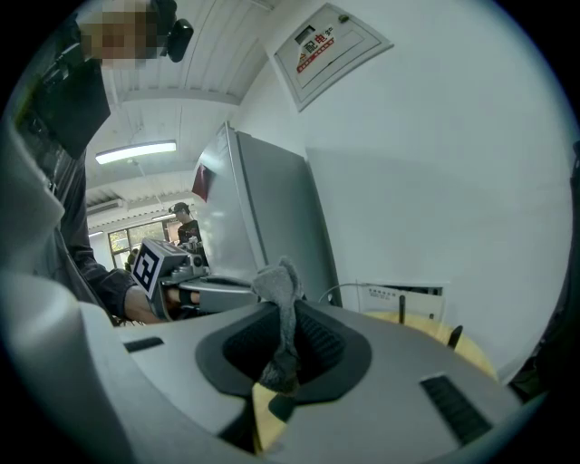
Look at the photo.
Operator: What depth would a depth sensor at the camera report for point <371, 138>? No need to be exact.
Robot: 353 mm
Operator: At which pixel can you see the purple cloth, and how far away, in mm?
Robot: I can't see the purple cloth here.
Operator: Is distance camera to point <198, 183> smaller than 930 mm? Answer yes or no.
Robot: yes
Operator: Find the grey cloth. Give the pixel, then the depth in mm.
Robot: <282, 281>, 105 mm
